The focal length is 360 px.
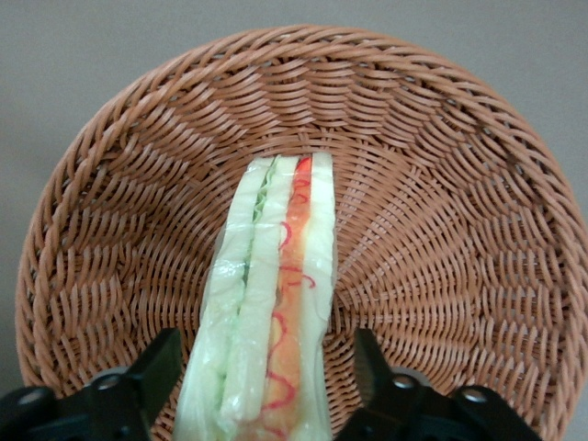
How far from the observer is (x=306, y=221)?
163mm

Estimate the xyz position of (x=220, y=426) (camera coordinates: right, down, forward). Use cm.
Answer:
(-2.3, 6.0, 10.6)

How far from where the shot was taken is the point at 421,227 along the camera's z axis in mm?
217

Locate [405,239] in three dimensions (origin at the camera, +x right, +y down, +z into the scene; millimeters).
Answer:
(67, 9, 218)

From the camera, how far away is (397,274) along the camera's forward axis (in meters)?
0.219

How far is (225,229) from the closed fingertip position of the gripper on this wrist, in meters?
0.055

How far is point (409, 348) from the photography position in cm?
22.3

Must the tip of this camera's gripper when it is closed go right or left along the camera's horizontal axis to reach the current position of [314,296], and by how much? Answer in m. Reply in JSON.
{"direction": "right", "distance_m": 0.019}

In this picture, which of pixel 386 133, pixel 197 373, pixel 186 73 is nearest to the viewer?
pixel 197 373

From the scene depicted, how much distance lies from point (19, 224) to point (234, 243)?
0.533 ft

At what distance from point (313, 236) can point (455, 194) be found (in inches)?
4.17

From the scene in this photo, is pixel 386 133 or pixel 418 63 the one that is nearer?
pixel 418 63

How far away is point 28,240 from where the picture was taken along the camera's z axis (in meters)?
0.171

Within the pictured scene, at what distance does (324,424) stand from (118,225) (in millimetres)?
156

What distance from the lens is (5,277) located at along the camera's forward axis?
0.744 ft

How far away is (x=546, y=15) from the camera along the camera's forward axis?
215 mm

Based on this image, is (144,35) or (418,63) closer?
(418,63)

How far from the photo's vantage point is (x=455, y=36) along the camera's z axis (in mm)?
215

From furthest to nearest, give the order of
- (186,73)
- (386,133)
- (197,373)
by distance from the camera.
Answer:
(386,133)
(186,73)
(197,373)

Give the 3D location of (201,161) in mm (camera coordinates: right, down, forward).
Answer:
(-56, -38, 210)

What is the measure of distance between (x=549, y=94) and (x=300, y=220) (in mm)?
184

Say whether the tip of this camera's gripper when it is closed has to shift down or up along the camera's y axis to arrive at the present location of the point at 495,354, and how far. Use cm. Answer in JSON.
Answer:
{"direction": "down", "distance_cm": 2.6}

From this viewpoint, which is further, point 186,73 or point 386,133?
point 386,133

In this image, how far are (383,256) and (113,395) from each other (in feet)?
0.523

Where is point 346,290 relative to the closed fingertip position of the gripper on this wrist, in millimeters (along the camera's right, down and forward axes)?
(43, -12, 56)

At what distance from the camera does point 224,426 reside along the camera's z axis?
10.6cm

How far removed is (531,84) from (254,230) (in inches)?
7.73
